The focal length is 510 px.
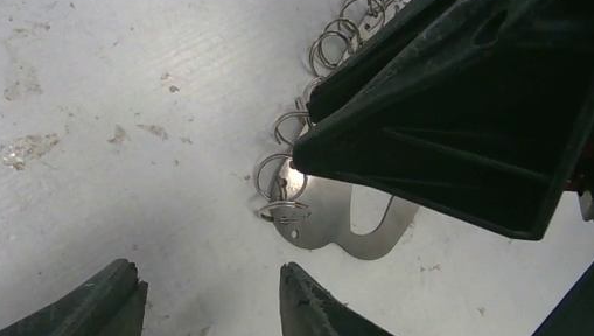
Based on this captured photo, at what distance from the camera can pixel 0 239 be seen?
6.52 inches

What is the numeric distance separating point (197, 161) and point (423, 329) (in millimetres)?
151

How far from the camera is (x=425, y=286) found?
277 mm

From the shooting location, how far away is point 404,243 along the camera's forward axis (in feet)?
0.901

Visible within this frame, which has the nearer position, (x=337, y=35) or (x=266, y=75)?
(x=266, y=75)

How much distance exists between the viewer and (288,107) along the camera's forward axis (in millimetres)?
247

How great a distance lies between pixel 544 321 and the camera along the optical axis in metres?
0.330

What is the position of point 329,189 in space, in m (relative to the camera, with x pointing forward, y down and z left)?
(0.252, 0.011, -0.015)

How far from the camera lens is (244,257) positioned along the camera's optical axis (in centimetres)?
22.0

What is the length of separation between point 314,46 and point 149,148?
0.103 metres

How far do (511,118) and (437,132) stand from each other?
0.064 feet

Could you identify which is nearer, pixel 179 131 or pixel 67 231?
pixel 67 231

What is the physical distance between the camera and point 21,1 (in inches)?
7.29

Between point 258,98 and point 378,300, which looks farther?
point 378,300

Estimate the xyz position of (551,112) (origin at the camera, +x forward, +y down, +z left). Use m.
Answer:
(0.140, -0.014, -0.064)

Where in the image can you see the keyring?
(340, 232)

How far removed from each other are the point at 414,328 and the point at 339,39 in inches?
6.12

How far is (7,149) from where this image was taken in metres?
0.173
